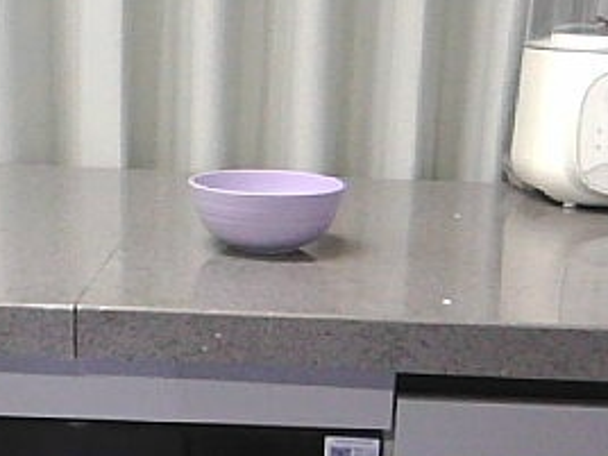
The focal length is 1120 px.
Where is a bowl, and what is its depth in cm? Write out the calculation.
Position in the image: (255, 209)
Opposite edges: (198, 212), (334, 212)
Apparent size = 334 − 198 = 136 px
True size ≈ 11.1 cm
Distance = focal length × true size ÷ apparent size = 1120 × 11.1 ÷ 136 = 91.4 cm
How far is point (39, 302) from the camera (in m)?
0.776
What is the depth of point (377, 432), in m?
0.800
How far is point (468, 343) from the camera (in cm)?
76.5
